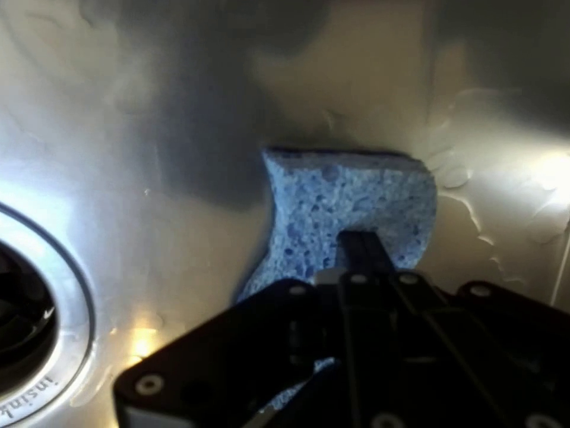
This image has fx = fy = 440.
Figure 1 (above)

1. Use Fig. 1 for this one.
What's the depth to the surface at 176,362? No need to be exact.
9 cm
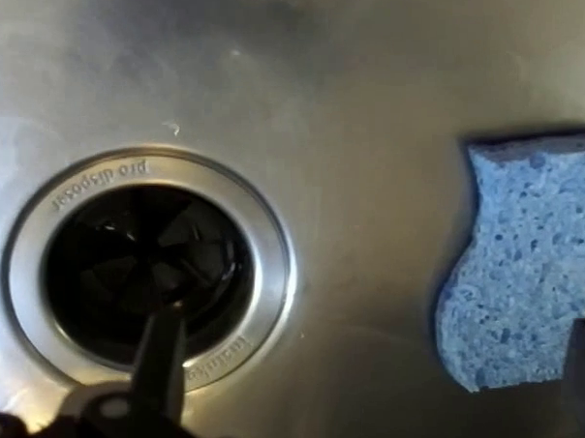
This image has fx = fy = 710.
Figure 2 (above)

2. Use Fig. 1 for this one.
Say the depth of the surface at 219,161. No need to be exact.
16 cm
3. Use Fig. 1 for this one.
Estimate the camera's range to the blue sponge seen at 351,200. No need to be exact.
17 cm
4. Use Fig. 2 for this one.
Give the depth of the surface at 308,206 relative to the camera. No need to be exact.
29 cm
